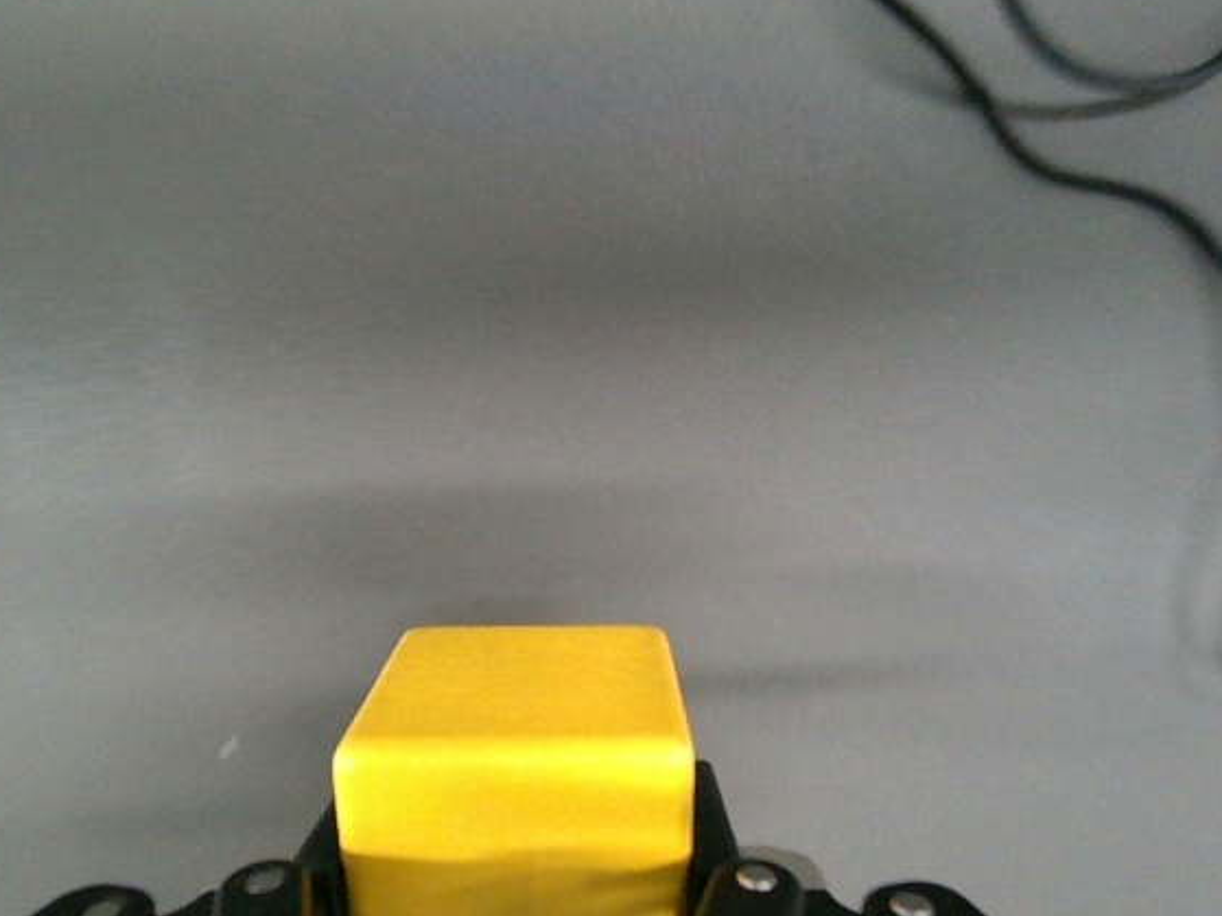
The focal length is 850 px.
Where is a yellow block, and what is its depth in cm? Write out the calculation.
Pixel: (512, 774)
Edge pixels: (339, 832), (689, 832)
Size in pixels = 689 - 339 = 350 px
Real size ≈ 5.0 cm
Distance = focal length · real size / size in pixels = 850 · 5.0 / 350 = 12.1 cm
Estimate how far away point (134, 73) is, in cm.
24.9
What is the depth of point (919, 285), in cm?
25.1
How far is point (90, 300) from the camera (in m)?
0.260
